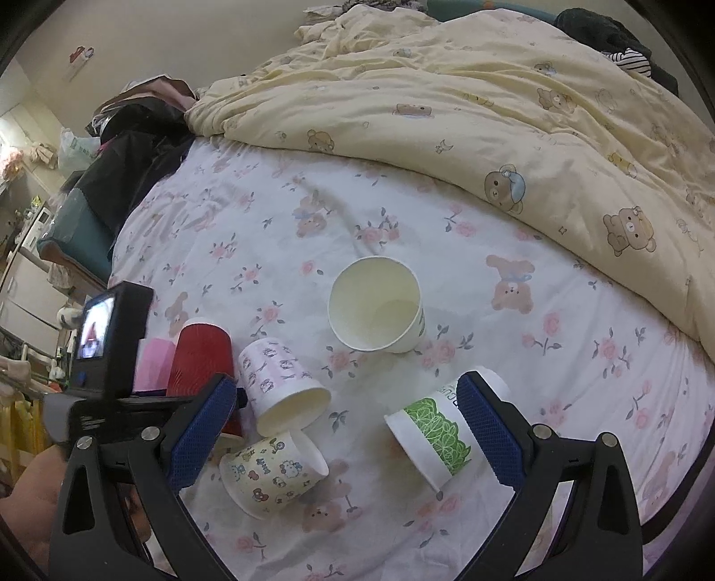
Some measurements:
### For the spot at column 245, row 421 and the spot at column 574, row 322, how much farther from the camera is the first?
With the spot at column 574, row 322 set to zero depth, the spot at column 245, row 421 sits at 6.4 centimetres.

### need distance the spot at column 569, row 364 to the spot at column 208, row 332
The straight-line distance between the spot at column 569, row 364 and the spot at column 208, row 332 is 35.5 centimetres.

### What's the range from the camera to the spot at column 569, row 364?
The distance from the camera to the spot at column 569, row 364 is 17.8 centimetres.

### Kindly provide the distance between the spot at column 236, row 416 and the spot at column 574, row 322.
Measured point to point, the spot at column 236, row 416 and the spot at column 574, row 322 are 33.2 centimetres apart.

